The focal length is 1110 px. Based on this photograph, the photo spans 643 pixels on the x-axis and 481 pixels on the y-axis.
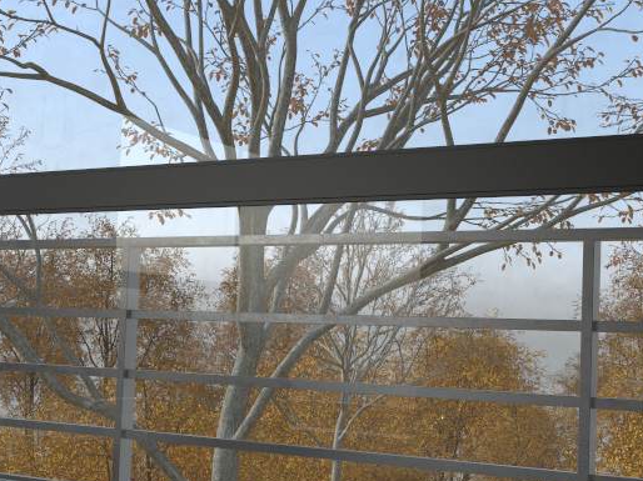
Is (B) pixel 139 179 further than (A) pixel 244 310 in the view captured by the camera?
No

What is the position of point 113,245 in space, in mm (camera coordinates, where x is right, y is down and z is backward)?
(-1017, 25, -5397)

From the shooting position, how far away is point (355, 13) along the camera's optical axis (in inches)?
644

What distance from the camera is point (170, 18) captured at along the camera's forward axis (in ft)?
13.1

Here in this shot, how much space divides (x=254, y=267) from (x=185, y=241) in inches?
369

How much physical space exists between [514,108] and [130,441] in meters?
8.91

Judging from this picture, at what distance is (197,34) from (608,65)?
1427mm

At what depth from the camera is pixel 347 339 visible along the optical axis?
139ft

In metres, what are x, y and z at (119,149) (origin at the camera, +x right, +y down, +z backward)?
(-0.71, -0.32, -3.90)

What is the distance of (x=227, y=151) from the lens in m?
13.1

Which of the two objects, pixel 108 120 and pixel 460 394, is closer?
pixel 108 120

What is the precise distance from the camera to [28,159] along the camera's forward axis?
4.08 meters

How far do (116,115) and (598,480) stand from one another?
251cm

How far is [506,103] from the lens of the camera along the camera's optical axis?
3.59 metres

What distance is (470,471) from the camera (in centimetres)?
481

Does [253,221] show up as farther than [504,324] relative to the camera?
Yes

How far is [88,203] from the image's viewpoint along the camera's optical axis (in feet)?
7.83

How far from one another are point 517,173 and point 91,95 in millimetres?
10657

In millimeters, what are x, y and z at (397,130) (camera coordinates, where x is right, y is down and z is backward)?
(1023, -1489, -15143)

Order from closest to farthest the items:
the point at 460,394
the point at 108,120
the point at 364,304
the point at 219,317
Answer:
the point at 108,120 → the point at 460,394 → the point at 219,317 → the point at 364,304

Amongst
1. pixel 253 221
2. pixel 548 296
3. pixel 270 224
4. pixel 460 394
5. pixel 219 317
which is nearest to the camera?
pixel 548 296

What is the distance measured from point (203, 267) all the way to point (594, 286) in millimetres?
2178

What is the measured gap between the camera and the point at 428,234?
5094mm
